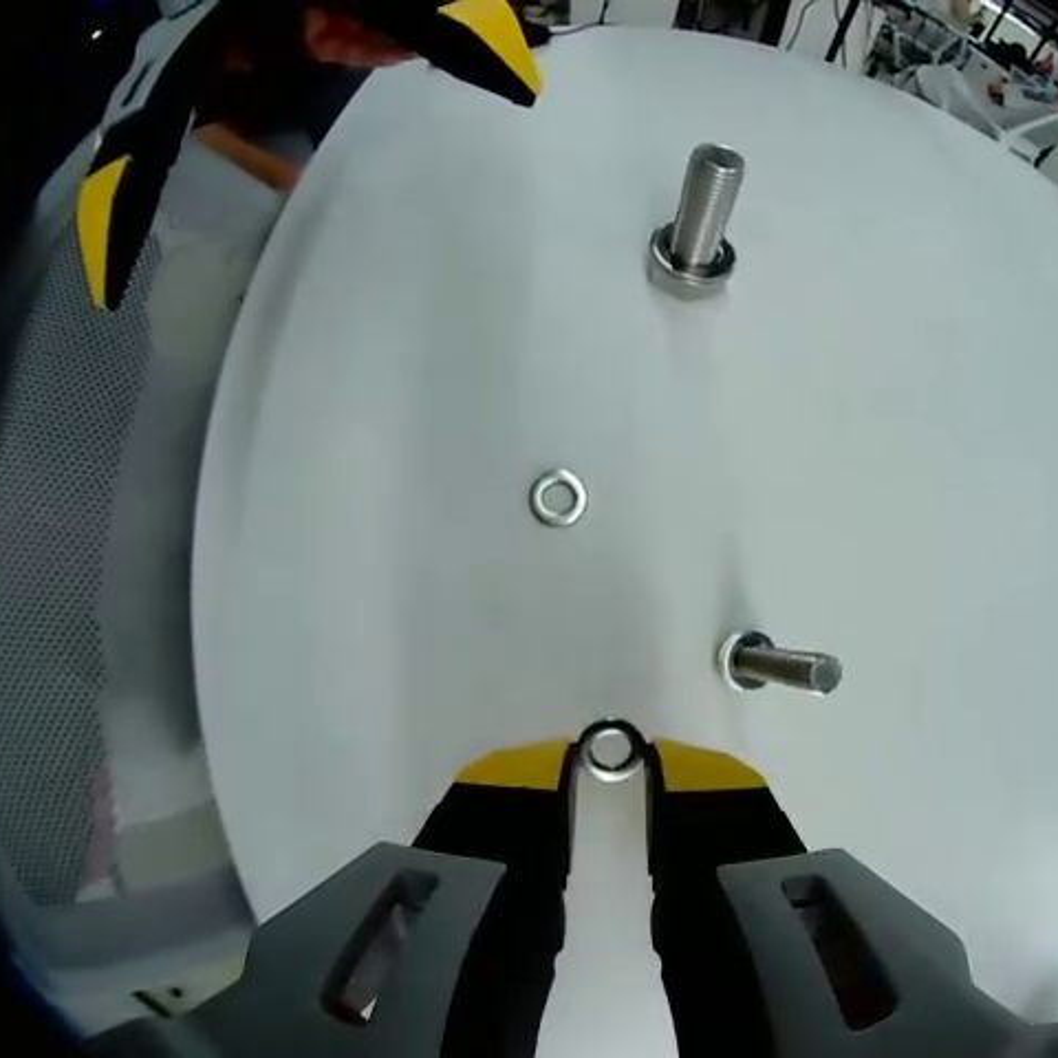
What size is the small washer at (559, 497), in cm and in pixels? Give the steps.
Real size ≈ 2.0 cm
Edges: (538, 519), (579, 478)
Size in the image = √((579 - 538)² + (519 - 478)²) = 58 px
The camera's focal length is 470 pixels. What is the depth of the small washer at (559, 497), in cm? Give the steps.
Distance = focal length · real size / size in the image = 470 · 2.0 / 58 = 16.2 cm
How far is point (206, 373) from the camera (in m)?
0.170
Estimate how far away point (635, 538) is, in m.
0.156
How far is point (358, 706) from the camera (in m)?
0.144
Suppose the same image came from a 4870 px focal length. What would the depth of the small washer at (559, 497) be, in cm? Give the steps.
Distance = focal length · real size / size in the image = 4870 · 2.0 / 58 = 167.9 cm
